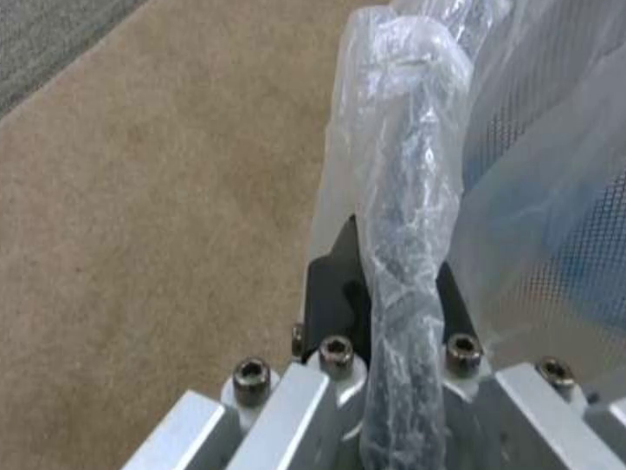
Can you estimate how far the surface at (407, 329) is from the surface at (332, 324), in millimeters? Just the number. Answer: 20
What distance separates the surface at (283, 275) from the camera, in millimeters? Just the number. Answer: 453
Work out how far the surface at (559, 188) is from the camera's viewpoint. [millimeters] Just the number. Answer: 190
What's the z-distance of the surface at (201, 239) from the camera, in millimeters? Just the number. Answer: 454
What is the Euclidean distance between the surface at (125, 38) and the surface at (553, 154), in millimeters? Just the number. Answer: 540
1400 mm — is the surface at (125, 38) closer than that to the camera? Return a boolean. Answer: true
